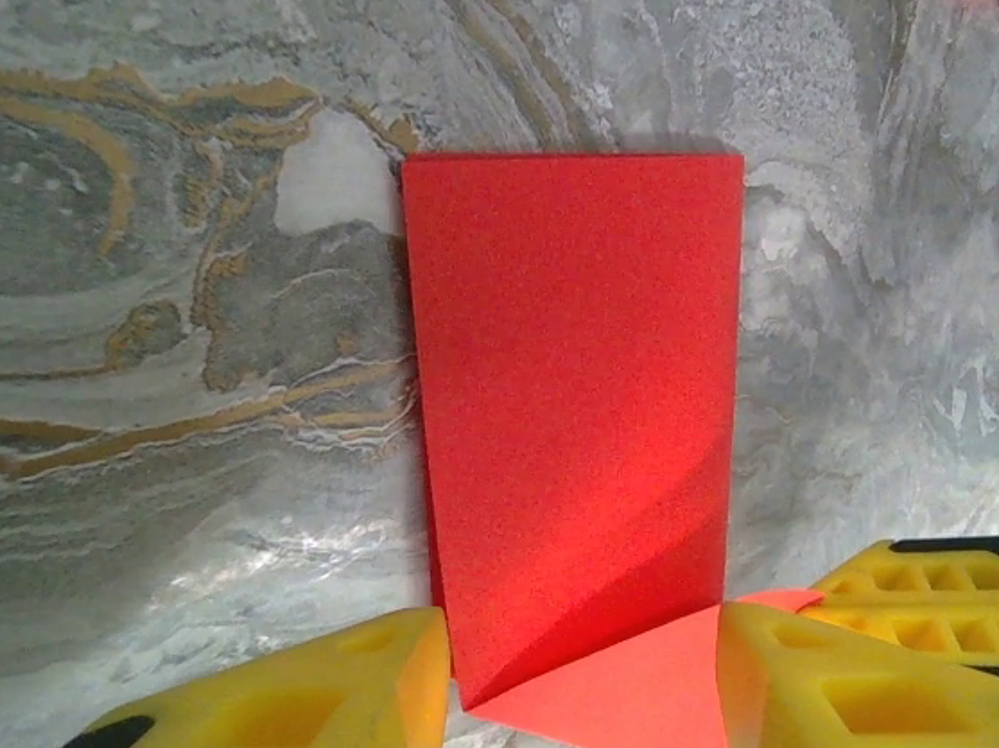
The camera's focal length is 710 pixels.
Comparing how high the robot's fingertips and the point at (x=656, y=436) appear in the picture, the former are lower.
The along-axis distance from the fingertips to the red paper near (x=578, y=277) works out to 5.9 cm.
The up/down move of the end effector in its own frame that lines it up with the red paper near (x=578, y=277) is 3.1 cm up.
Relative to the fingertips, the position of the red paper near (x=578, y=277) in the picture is higher.
